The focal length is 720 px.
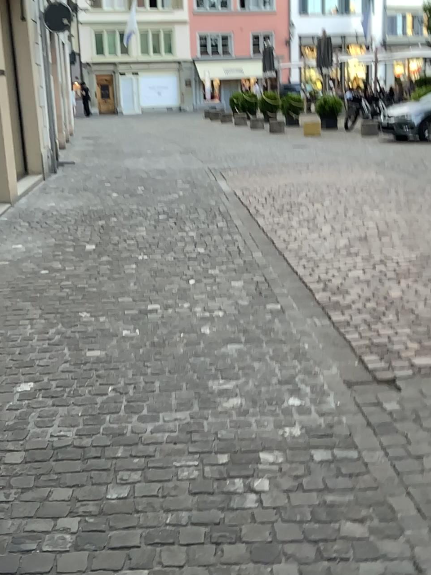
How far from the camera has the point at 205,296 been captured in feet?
15.6

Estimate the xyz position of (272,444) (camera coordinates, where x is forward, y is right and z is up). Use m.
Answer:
(2.84, 0.22, -0.61)

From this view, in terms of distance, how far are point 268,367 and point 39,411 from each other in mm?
1138

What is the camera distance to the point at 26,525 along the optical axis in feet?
7.67

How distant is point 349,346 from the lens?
12.8 feet

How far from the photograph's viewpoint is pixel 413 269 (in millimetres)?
4934

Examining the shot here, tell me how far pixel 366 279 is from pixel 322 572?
9.67 feet

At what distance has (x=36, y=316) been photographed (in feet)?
14.7

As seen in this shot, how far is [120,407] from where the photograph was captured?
3194 millimetres

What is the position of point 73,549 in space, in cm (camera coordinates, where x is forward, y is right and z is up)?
(222, -42, -78)

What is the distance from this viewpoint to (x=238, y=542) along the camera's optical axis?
7.33 ft

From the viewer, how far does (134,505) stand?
2.44 meters

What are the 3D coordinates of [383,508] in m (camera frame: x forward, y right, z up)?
(2.40, 0.55, -0.72)

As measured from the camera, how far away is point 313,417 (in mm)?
3069
